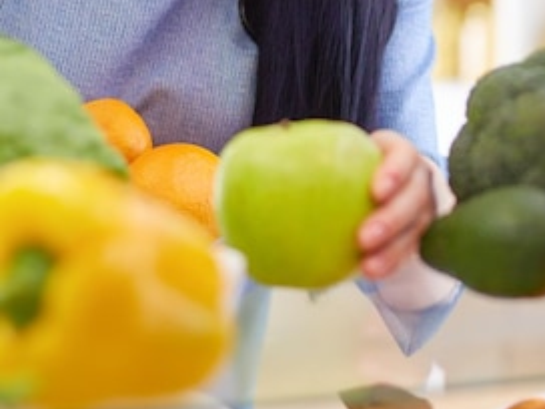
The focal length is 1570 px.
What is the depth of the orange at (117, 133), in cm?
95.1
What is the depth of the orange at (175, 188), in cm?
88.5
